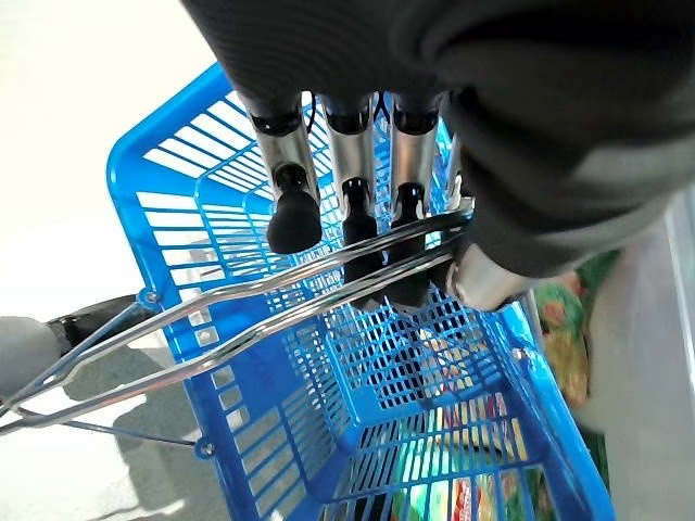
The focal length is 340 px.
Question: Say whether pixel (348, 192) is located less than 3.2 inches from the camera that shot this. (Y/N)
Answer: N

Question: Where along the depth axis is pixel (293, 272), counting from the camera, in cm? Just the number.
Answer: 13.7

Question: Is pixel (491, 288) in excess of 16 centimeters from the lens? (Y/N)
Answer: N

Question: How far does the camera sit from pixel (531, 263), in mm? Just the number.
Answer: 77

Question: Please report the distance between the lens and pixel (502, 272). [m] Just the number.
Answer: 0.086

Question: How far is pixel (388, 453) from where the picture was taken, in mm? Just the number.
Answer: 416

